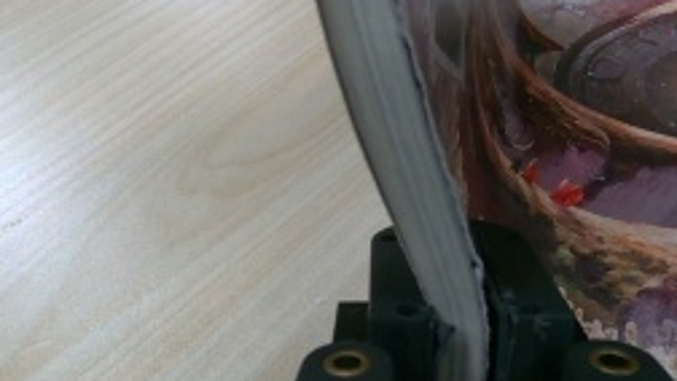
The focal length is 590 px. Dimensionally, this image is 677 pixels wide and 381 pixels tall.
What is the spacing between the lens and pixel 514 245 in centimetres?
9.4

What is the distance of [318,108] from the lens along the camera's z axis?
0.209 meters

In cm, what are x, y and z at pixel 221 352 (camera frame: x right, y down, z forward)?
(-3.0, 4.2, 15.3)

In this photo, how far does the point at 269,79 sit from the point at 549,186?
0.375ft

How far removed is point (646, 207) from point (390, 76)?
0.386 feet

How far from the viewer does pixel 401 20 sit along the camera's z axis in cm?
6.1

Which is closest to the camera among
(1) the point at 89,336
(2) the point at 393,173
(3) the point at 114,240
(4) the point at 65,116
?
(2) the point at 393,173

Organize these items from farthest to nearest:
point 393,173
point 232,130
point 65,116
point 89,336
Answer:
1. point 65,116
2. point 232,130
3. point 89,336
4. point 393,173

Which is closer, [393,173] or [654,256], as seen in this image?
[393,173]

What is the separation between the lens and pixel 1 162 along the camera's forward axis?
221mm

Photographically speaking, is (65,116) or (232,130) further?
(65,116)

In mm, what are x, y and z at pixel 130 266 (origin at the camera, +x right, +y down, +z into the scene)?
(-61, 23, 178)

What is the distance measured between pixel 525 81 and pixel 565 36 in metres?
0.029

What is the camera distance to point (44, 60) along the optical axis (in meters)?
0.263

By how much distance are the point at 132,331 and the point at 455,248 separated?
11.9 centimetres

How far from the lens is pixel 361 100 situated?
0.064 meters

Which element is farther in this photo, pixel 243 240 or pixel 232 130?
pixel 232 130

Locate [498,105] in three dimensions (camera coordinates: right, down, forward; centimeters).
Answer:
(5.1, -2.7, 18.4)

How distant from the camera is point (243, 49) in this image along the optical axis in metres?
0.242

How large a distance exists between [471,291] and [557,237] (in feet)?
0.277

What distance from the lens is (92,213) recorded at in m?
0.195

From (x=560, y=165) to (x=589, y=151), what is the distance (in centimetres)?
1.0

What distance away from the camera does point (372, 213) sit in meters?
0.174
